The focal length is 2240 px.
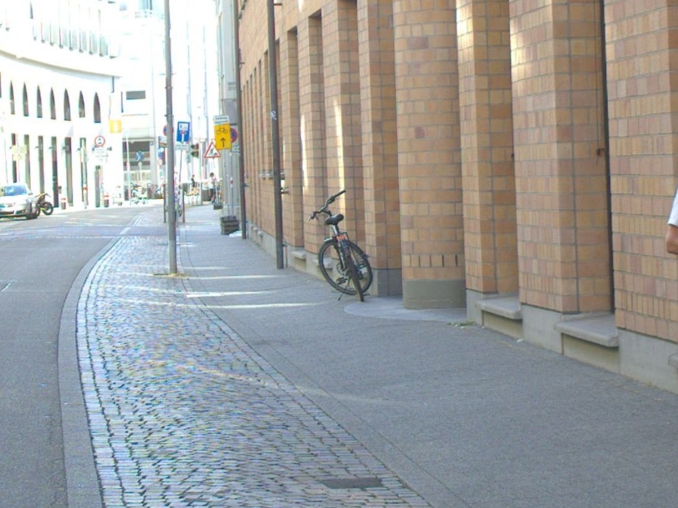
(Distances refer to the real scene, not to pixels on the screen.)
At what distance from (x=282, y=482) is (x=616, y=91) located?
6128 millimetres

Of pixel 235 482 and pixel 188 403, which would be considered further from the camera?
pixel 188 403

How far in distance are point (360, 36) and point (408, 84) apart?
2.38 meters

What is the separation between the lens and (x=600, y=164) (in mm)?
16500

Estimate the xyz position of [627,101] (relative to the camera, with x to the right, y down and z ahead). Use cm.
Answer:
(189, -100, 1482)

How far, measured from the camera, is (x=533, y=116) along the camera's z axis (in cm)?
1948

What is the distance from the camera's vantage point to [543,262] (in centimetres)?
1768

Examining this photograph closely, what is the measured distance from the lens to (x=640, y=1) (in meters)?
14.5

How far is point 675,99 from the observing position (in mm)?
13806

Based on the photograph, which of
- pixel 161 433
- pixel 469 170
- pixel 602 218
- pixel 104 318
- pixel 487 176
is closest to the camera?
pixel 161 433

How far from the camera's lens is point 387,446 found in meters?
12.7

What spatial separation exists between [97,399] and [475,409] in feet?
8.99

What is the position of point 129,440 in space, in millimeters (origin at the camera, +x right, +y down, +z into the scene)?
(-1205, 1072, 12926)

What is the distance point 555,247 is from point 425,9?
5.41 m

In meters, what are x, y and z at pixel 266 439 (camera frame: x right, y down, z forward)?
(-0.41, 1.06, 12.86)

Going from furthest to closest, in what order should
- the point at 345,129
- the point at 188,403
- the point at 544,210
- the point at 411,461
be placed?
the point at 345,129
the point at 544,210
the point at 188,403
the point at 411,461

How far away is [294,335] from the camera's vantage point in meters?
20.3

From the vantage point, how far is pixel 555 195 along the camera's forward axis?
56.6ft

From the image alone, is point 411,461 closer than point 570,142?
Yes

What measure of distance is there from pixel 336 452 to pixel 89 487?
1.85 m

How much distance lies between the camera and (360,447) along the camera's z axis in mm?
12554

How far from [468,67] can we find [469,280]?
6.77 feet

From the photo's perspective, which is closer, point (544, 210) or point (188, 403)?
point (188, 403)
